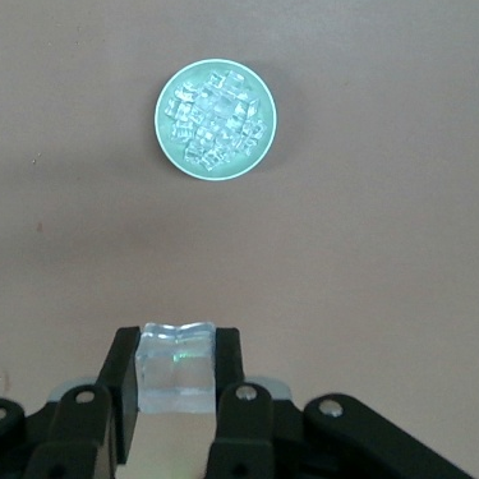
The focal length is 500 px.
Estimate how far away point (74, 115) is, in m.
0.598
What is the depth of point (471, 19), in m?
0.570
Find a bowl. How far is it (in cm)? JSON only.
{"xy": [215, 119], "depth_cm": 56.9}
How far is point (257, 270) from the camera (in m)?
0.636
